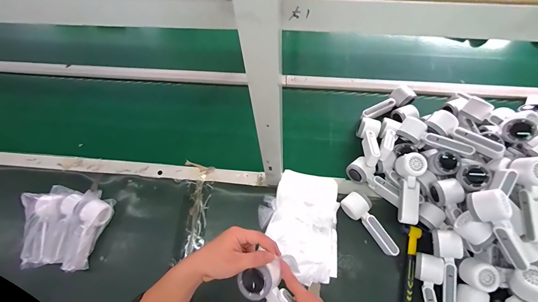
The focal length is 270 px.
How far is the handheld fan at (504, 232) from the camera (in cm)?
52.5
